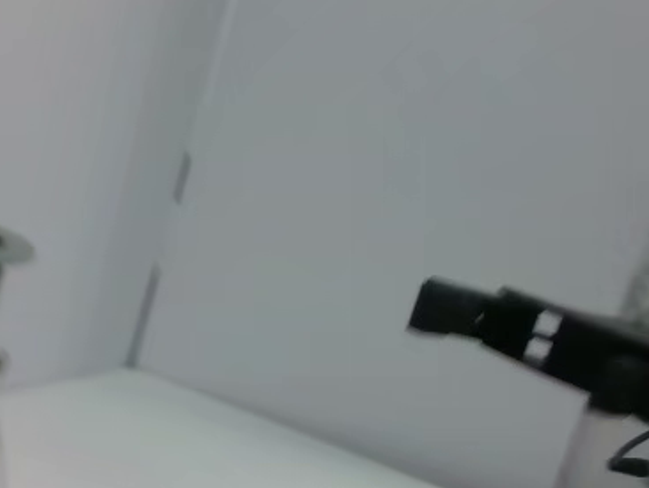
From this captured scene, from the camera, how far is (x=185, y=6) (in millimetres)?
920

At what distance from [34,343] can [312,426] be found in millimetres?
268

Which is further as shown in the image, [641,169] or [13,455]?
[641,169]

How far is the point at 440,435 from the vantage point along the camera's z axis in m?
0.945

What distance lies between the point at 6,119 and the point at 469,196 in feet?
1.324

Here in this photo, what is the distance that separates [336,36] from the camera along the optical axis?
0.971 m

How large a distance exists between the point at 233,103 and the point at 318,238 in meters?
0.147

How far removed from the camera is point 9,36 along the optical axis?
0.710m

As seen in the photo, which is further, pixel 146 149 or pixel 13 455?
pixel 146 149

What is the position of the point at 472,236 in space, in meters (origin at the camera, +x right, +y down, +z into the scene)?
(0.126, -0.006, 0.942)

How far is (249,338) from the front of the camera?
3.243 ft

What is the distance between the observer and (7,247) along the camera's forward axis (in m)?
0.325

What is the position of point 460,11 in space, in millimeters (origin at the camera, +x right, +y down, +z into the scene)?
(114, -196, 946)

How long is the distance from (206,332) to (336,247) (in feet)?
0.482

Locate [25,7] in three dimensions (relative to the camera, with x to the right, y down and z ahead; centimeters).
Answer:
(-19.8, -15.6, 71.7)

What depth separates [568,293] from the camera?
92.5 cm

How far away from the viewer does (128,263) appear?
3.147 feet

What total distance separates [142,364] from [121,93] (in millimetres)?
281

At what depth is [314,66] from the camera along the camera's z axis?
3.200ft

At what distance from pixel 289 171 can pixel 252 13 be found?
0.146 meters

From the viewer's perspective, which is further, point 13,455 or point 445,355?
point 445,355
